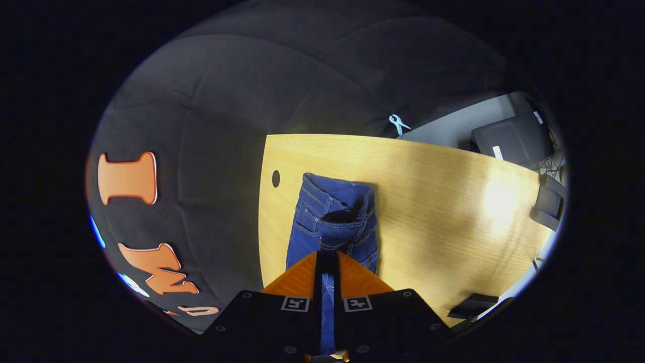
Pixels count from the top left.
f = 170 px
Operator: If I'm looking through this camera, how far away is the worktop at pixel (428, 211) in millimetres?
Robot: 163
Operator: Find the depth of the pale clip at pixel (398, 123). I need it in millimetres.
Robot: 771
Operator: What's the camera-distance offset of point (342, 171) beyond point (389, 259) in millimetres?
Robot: 78
